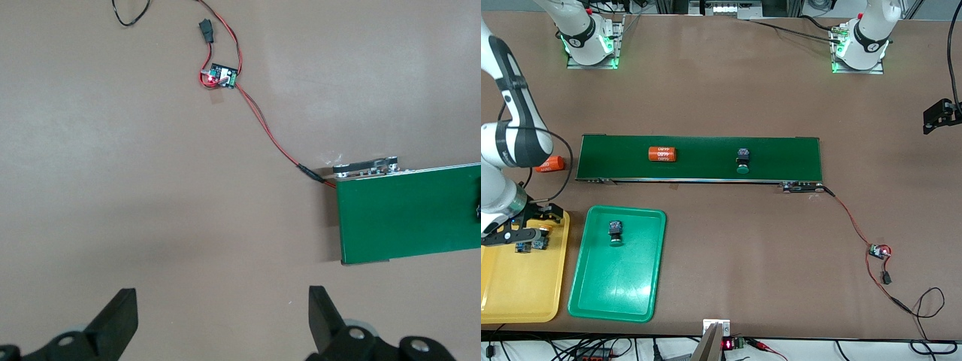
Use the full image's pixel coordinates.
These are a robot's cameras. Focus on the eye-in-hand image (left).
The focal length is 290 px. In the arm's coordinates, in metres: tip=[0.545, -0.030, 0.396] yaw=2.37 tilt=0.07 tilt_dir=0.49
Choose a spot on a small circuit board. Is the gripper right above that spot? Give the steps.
Small circuit board: pixel (219, 75)
Where the gripper would land: (241, 183)
Error right in the picture ~ -0.036 m
Error up in the picture ~ 0.201 m
Picture right, in the arm's axes = (cos(yaw), sin(yaw)) = (cos(2.37), sin(2.37)) = (-0.717, 0.697)
Picture up, in the arm's axes = (-sin(yaw), cos(yaw)) = (-0.697, -0.717)
Move = error right * picture right + error up * picture up = -0.036 * (-0.717, 0.697) + 0.201 * (-0.697, -0.717) = (-0.114, -0.169) m
New position = tip + move = (0.545, -0.030) + (-0.114, -0.169) = (0.431, -0.199) m
Length of the move = sqrt((-0.114)**2 + (-0.169)**2) = 0.204 m
Lined up (within 0.02 m)? 0.204 >= 0.02, so no
